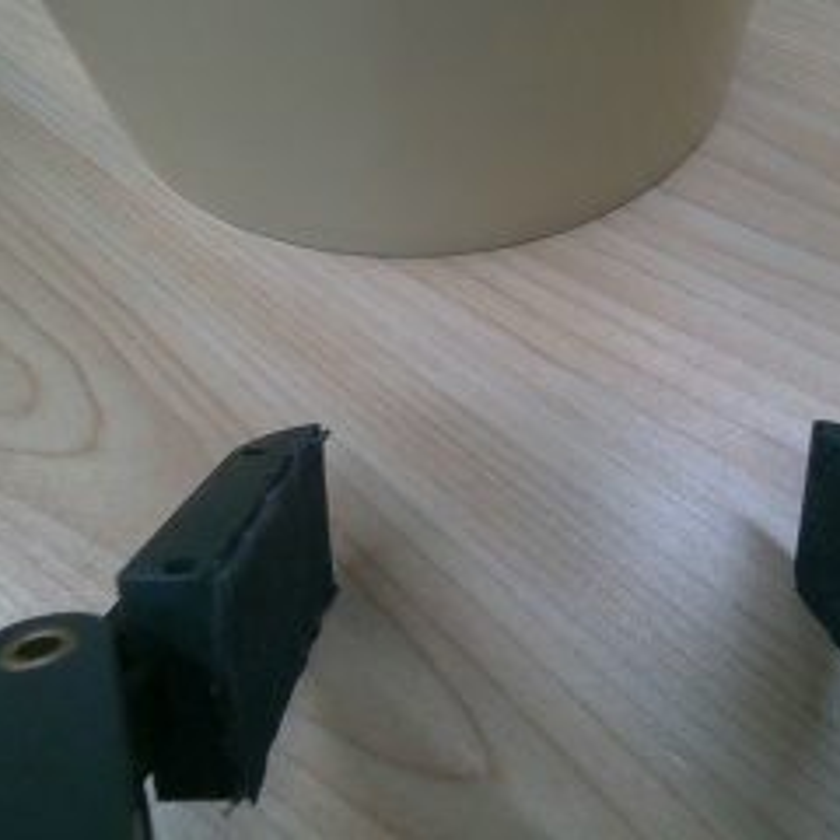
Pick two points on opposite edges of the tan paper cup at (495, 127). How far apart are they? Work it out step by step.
Real span: about 10.7 cm
Opposite edges: (124, 127), (708, 127)
Apparent span = 708 - 124 = 584 px
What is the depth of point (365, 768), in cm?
9.3
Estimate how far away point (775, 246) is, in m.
0.136
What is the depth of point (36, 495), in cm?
11.2
